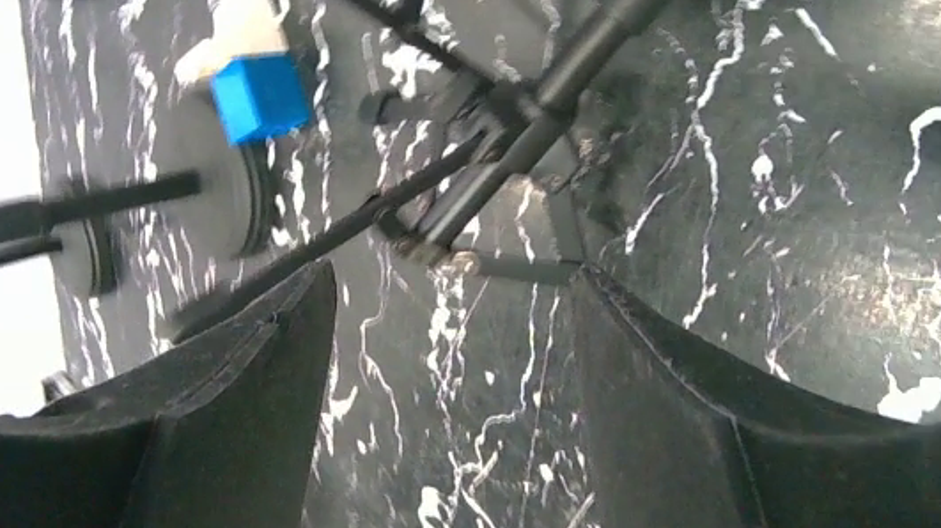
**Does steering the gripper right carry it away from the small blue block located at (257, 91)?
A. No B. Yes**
B

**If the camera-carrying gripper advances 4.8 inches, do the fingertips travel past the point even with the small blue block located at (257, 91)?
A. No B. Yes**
A

